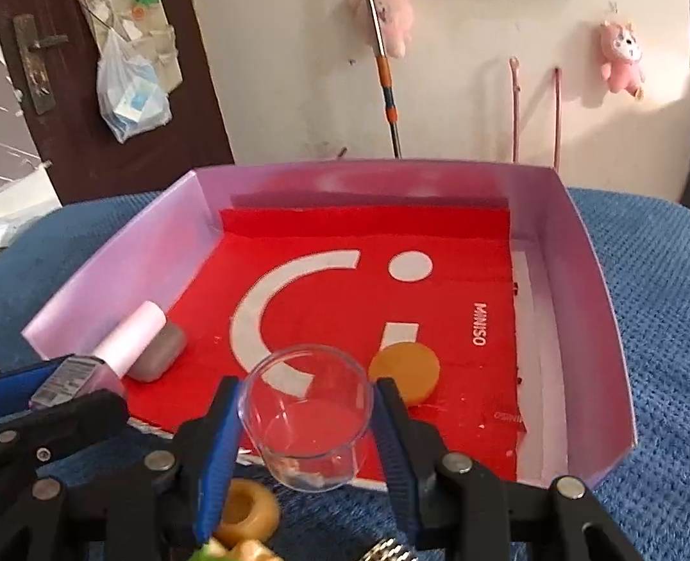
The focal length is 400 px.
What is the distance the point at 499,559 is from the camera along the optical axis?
0.167 ft

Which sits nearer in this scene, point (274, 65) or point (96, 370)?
point (96, 370)

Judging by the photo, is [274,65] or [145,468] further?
[274,65]

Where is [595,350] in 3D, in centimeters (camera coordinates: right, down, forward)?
(12.1, 3.2, 15.9)

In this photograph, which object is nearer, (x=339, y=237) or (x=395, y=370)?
(x=395, y=370)

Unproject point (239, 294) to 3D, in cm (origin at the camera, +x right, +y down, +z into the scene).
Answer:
(-8.3, 1.1, 30.2)

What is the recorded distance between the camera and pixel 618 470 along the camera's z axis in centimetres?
15.1

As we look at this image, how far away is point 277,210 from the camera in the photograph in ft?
1.119

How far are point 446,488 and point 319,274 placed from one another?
0.241 meters

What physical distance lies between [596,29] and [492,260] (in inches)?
47.01

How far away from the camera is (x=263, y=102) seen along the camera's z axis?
1333 mm

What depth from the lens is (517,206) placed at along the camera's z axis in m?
0.284

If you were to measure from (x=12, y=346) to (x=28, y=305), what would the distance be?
0.225 ft

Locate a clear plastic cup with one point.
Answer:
(305,414)

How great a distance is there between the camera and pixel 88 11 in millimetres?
668

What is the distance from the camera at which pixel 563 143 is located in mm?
1141

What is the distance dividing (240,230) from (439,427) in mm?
258

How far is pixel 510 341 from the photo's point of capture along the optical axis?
227mm
